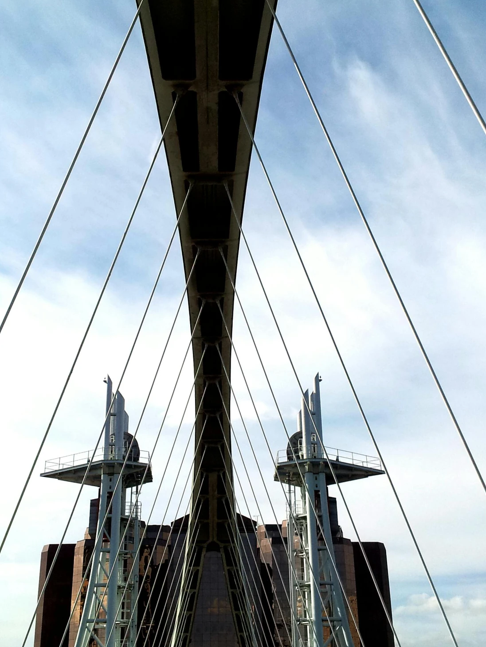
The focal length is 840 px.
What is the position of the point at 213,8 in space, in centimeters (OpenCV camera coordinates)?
(-40, -426, 1131)

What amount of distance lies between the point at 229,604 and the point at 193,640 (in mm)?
4667

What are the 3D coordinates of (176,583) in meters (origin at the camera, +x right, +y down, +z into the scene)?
(-4.19, 16.45, 53.11)

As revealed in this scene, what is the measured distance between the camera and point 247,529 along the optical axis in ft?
212

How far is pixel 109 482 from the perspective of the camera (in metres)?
31.7

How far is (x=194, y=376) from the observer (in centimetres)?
2721

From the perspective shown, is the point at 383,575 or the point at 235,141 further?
the point at 383,575

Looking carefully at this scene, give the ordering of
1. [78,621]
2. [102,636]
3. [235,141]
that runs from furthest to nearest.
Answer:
[78,621], [102,636], [235,141]

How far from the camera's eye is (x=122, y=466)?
28.1m

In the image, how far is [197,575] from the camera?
47.7 m

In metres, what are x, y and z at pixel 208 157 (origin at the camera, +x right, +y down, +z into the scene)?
(-0.64, -3.03, 15.26)

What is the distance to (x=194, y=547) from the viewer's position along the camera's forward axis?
4362 cm

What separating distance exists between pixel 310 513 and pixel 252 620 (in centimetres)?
1290

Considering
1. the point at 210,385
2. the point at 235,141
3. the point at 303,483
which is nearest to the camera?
the point at 235,141

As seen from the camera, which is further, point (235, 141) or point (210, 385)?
point (210, 385)

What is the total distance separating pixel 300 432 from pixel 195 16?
24.0 m

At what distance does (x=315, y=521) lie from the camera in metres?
32.1

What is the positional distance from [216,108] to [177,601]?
40045 mm

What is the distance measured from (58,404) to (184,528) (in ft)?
172

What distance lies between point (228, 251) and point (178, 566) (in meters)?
26.5

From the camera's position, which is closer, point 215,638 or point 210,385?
point 210,385

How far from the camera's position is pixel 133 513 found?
3727 cm

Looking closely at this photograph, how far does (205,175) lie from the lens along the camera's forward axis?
15.8 metres
